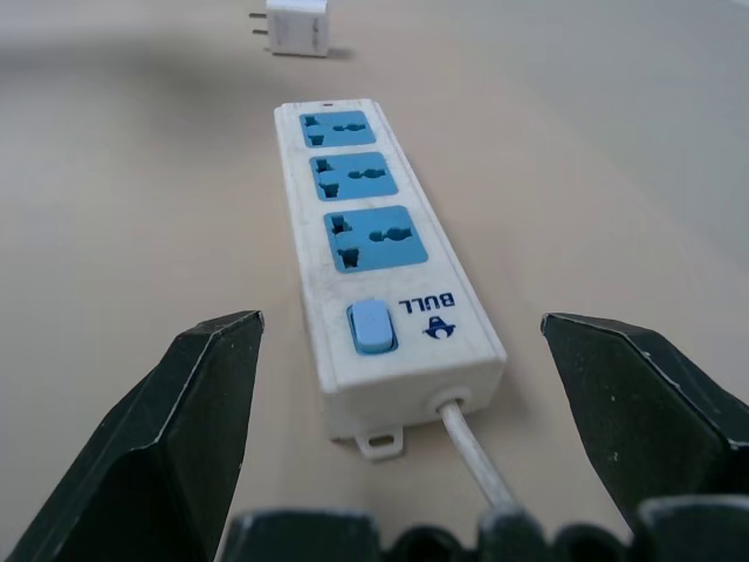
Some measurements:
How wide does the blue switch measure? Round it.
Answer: approximately 1 centimeter
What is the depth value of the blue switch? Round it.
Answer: approximately 13 centimeters
